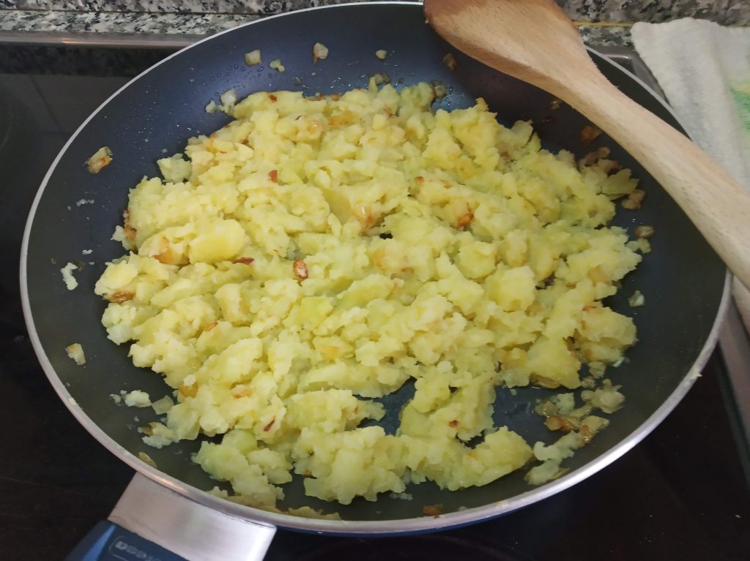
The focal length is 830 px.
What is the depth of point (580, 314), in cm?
30.7
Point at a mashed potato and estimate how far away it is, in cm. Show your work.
Pixel: (362, 287)
Edges: (103, 321), (636, 254)
Size in the image = √((636 − 103)² + (321 − 254)²) = 537 px
Real size ≈ 21.0 cm
Depth = focal length × real size / size in the image = 830 × 21.0 / 537 = 32.5 cm
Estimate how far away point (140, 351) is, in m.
0.307
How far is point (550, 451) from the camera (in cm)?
28.2
